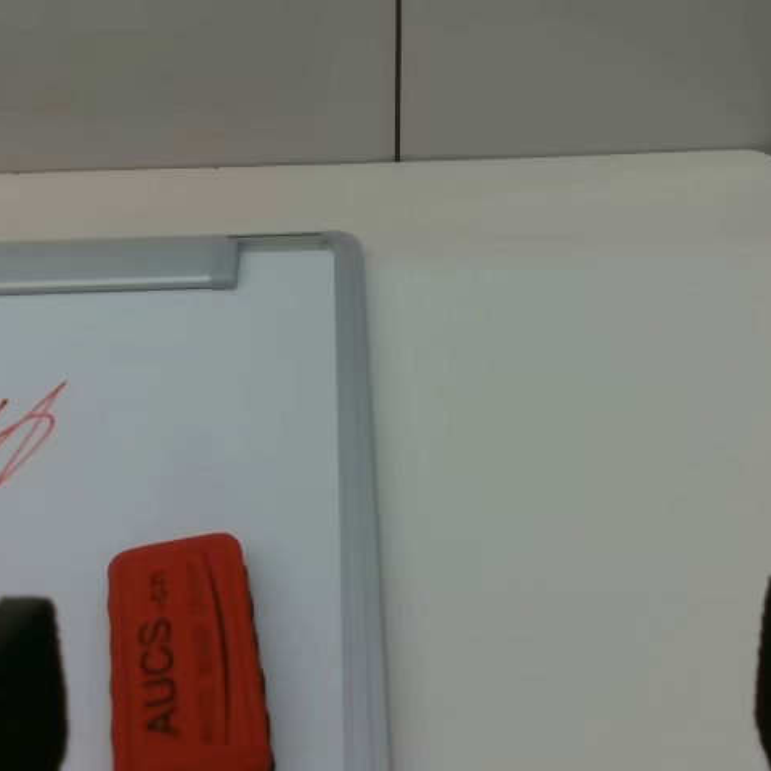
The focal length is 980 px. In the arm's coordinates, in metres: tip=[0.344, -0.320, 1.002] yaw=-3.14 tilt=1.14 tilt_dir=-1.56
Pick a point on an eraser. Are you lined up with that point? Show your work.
Eraser: at (183, 644)
Spot straight below the gripper: below the picture
Error right in the picture: about -0.074 m
Error up in the picture: about 0.122 m
Picture right, in the arm's axes = (cos(yaw), sin(yaw)) = (cos(-3.14), sin(-3.14)) = (-1.000, -0.002)
Picture up, in the arm's axes = (-sin(yaw), cos(yaw)) = (0.002, -1.000)
Move = error right * picture right + error up * picture up = -0.074 * (-1.000, -0.002) + 0.122 * (0.002, -1.000) = (0.074, -0.122) m
Goal = tip + move = (0.344, -0.320) + (0.074, -0.122) = (0.418, -0.442) m
Length of the move = sqrt(0.074^2 + (-0.122)^2) = 0.143 m
Lined up (within 0.02 m)? 0.143 >= 0.02, so no
